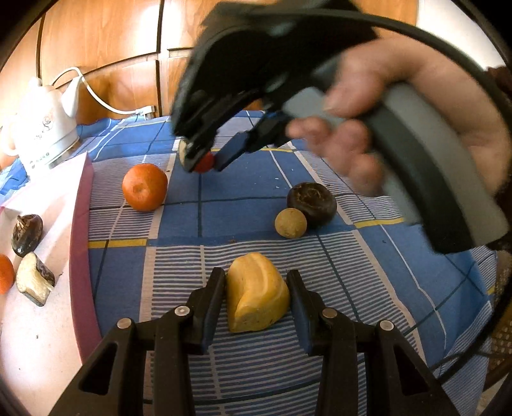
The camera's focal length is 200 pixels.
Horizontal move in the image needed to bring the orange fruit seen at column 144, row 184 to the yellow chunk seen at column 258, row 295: right.
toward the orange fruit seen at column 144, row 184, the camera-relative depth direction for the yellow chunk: farther
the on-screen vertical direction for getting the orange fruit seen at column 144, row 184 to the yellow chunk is down
